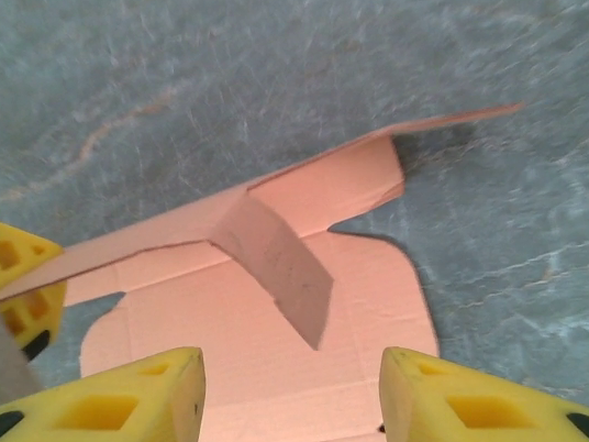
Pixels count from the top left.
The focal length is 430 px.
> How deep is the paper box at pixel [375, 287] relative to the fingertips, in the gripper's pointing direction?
about 11.1cm
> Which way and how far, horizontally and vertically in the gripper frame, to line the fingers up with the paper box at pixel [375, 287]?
4.2cm to the right; 6.1cm down
